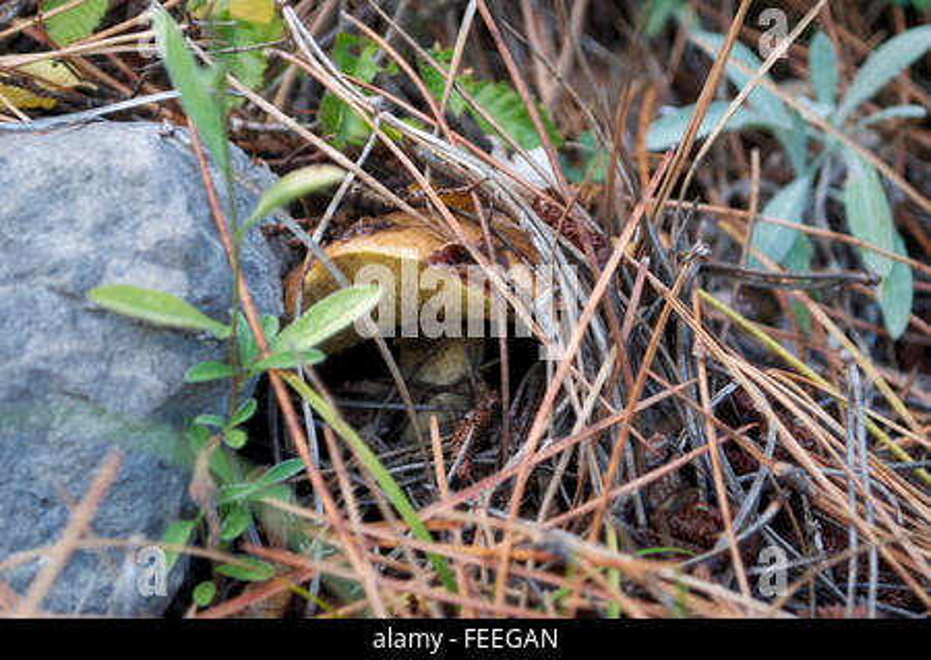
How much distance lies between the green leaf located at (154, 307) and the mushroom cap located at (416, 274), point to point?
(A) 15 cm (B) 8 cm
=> (B) 8 cm
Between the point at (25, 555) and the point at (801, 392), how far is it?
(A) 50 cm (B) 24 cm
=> (B) 24 cm
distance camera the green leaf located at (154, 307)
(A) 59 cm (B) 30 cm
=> (B) 30 cm
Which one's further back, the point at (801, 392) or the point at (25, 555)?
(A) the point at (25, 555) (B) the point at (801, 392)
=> (B) the point at (801, 392)
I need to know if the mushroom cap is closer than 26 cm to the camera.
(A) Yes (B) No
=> (B) No
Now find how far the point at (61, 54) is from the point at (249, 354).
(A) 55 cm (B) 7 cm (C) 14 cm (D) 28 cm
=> (C) 14 cm
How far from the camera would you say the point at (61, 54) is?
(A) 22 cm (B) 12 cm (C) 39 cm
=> (C) 39 cm
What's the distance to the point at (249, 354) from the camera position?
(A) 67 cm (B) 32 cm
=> (B) 32 cm
